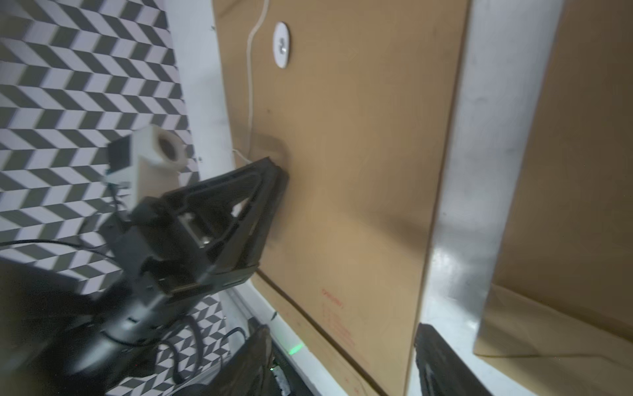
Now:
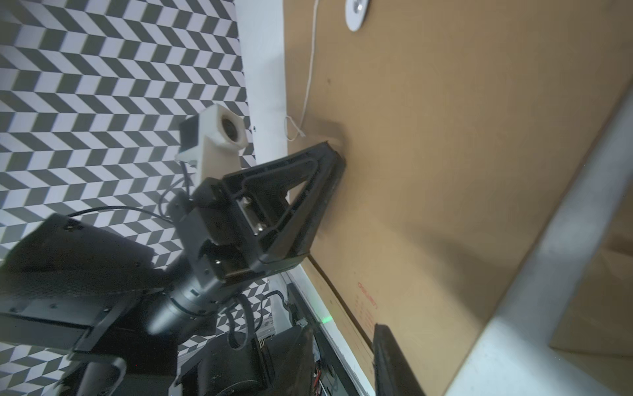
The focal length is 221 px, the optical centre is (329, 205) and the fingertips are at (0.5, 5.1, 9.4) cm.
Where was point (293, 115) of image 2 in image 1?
[239, 147]
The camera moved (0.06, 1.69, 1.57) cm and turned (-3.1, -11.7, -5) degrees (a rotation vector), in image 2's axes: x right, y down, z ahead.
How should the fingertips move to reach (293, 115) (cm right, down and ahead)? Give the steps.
Same point in image 1: (239, 147)
Lens distortion: small, but non-square pixels can throw off triangulation
Depth ≈ 24.0 cm
Right of the camera ≈ -3.9 cm
Down from the camera ≈ -9.2 cm
Offset = (right, down, depth) - fingertips = (-3.9, -9.2, 24.0) - (0.5, 5.1, 9.4) = (-4.4, -14.3, 14.6) cm
Between the fingers? no
